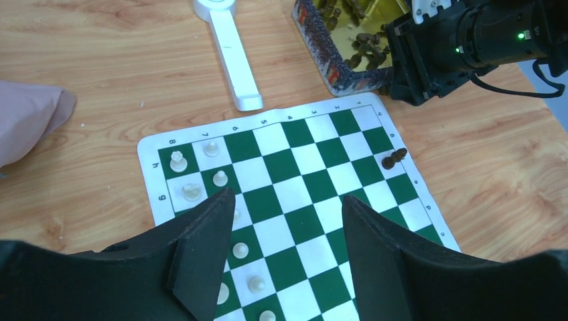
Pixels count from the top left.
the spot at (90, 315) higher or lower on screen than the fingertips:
lower
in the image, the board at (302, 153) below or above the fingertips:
above
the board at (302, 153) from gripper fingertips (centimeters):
21.7
